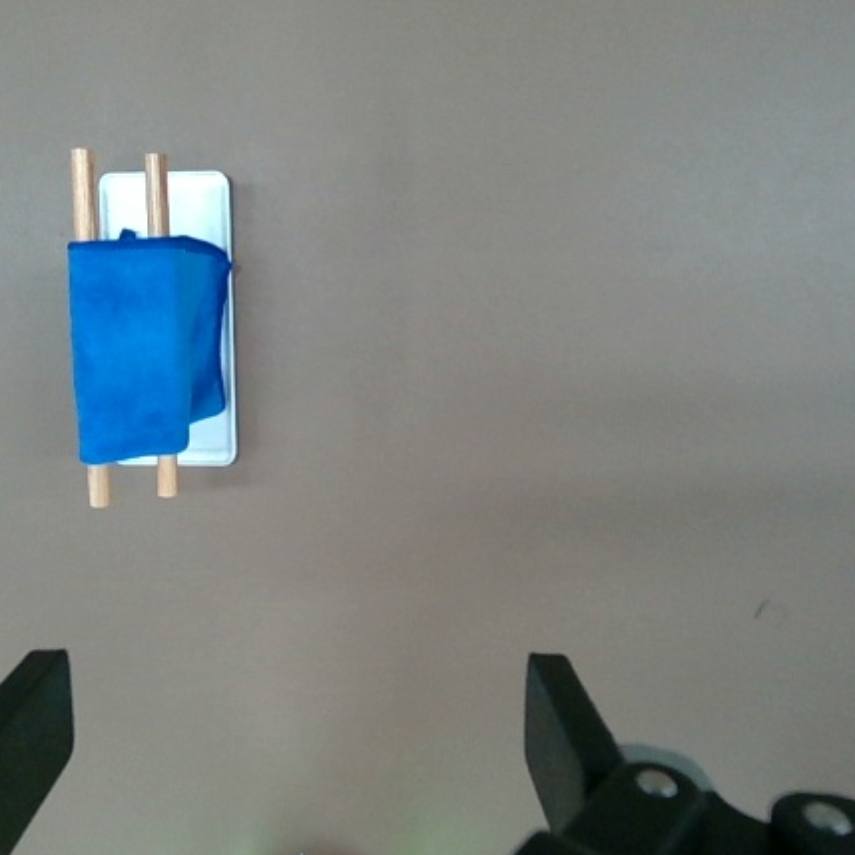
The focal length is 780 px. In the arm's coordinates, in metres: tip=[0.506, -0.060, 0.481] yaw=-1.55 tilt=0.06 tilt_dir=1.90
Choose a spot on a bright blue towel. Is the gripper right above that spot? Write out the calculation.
Bright blue towel: pixel (148, 295)
Spot straight below the gripper: (369, 421)
Gap right in the image ≈ -0.145 m
Gap up in the image ≈ 0.102 m
Image right, in the arm's axes = (cos(yaw), sin(yaw)) = (cos(-1.55), sin(-1.55)) = (0.021, -1.000)
Image up, in the arm's axes = (-sin(yaw), cos(yaw)) = (1.000, 0.021)
Move = gap right * image right + gap up * image up = -0.145 * (0.021, -1.000) + 0.102 * (1.000, 0.021) = (0.099, 0.147) m
Goal = tip + move = (0.506, -0.060) + (0.099, 0.147) = (0.605, 0.087) m
Distance to move = sqrt(0.099^2 + 0.147^2) = 0.177 m
Lined up (within 0.02 m)? 0.177 >= 0.02, so no
